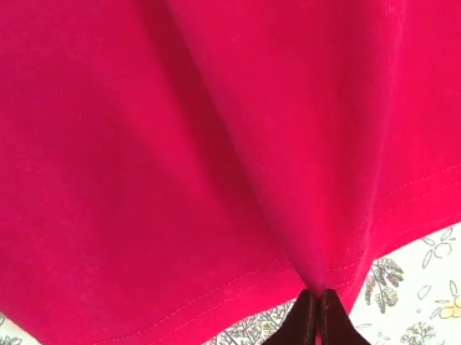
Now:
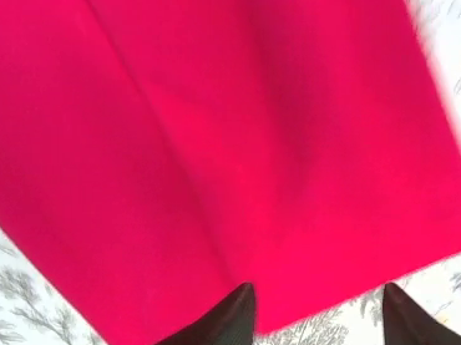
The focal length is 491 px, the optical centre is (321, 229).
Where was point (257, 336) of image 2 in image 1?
[230, 331]
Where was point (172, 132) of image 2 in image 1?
[91, 48]
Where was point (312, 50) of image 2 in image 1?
out of view
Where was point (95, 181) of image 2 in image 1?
out of view
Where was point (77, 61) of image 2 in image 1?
out of view
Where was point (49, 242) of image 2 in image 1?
out of view
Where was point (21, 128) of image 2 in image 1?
out of view
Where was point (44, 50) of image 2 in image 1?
out of view
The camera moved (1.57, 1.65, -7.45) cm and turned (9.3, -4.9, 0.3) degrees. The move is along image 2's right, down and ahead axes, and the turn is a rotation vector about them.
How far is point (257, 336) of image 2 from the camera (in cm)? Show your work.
In image 1: (230, 331)
Lens distortion: small
Corrected for the turn = (230, 331) rotated by (-9.3, 4.9, -0.3) degrees = (270, 416)
Disparity in y = 416 - 336 = 80 px
Pixels from centre = 416 - 229 = 187 px
Depth = (focal length · move down - pixels from centre · move ahead) / disparity = (491 · 1.65 - 187 · (-7.45)) / 80 = (810.15 - (-1393.15)) / 80 = 2203.3 / 80 = 27.5 cm
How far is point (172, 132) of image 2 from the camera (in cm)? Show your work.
In image 1: (91, 48)
Lens distortion: small
Corrected for the turn = (91, 48) rotated by (-9.3, 4.9, -0.3) degrees = (148, 140)
Disparity in x = 148 - 172 = -24 px
Pixels from centre = 148 - 321 = -173 px
Depth = (focal length · move right - pixels from centre · move ahead) / disparity = (491 · 1.57 - (-173) · (-7.45)) / (-24) = (770.87 - 1288.85) / (-24) = -517.98 / (-24) = 21.6 cm
